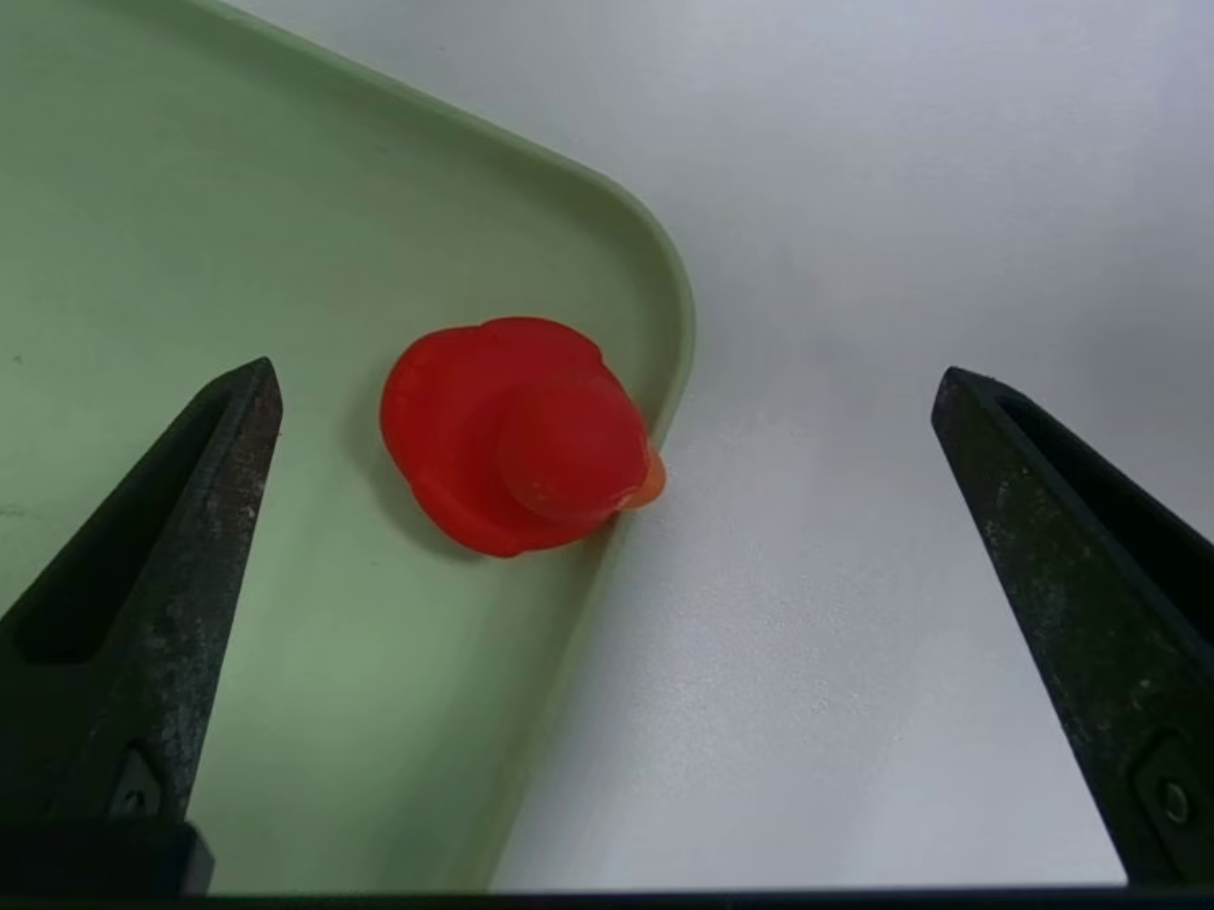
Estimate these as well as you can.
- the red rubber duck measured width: 0.043 m
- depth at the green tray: 0.180 m
